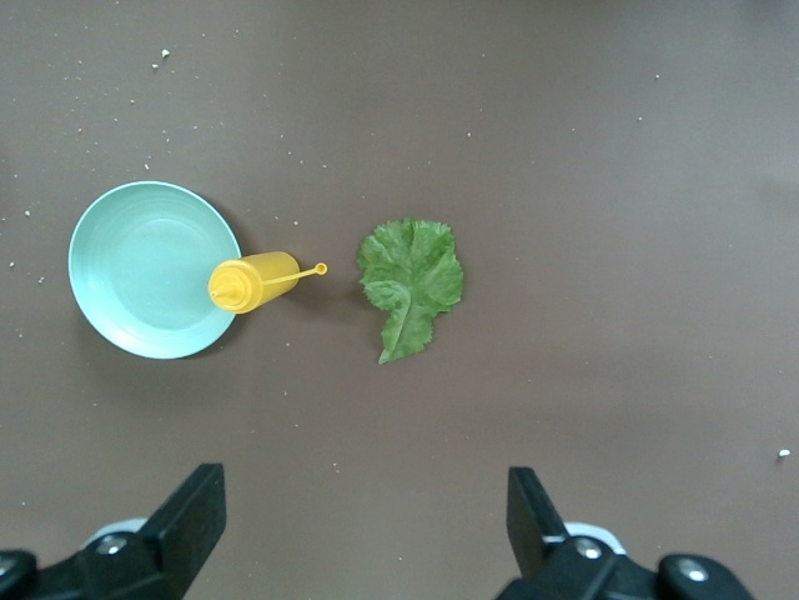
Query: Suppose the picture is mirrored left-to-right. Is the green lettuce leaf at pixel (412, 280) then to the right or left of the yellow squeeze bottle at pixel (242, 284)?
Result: left
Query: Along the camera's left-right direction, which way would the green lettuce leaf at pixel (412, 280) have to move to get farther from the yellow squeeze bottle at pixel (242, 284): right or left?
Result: right
